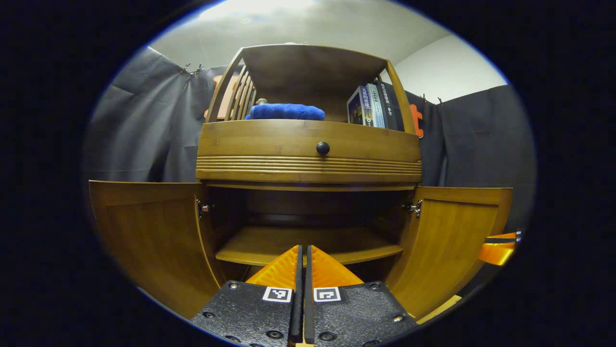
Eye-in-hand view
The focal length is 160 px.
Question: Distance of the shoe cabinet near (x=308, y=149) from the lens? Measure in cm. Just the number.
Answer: 26.5

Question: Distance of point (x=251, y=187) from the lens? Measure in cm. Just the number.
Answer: 27.0

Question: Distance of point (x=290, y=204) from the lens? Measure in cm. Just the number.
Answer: 56.0

